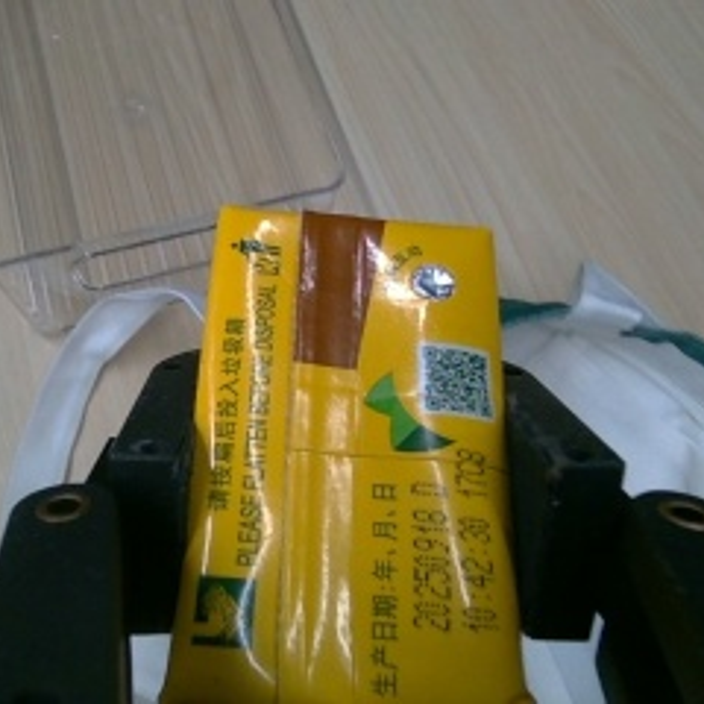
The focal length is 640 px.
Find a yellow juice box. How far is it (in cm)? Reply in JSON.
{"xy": [347, 596], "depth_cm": 7.4}
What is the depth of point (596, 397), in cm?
27.0
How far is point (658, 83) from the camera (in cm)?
39.4
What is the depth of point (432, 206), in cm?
35.6
